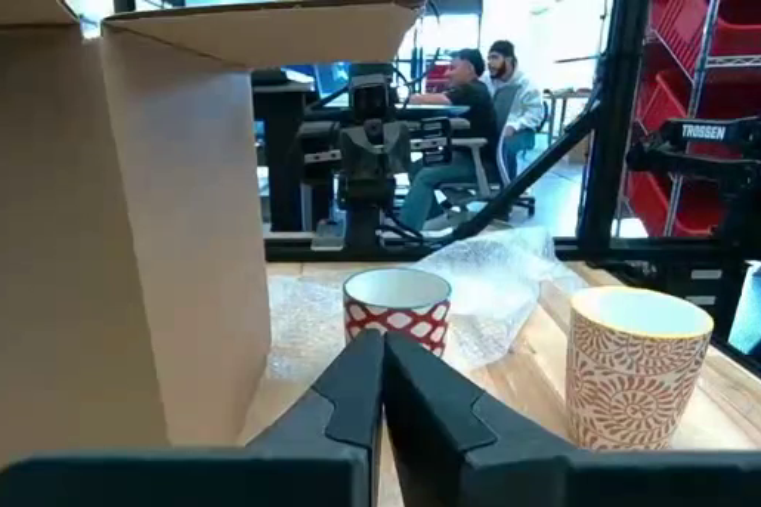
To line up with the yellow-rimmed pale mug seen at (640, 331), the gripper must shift right.
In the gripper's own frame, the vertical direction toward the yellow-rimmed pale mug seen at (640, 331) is down.
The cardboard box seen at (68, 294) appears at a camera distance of 210 millimeters.
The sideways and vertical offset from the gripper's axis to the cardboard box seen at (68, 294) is 132 millimeters left and 27 millimeters down.
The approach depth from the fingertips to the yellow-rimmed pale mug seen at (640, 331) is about 183 millimeters.
